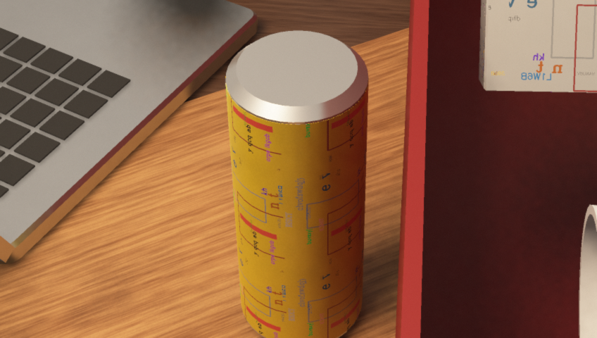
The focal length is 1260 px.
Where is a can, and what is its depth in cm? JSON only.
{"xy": [299, 182], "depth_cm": 46.8}
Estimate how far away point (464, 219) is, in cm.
59.0
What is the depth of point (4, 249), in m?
0.564
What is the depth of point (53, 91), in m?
0.648
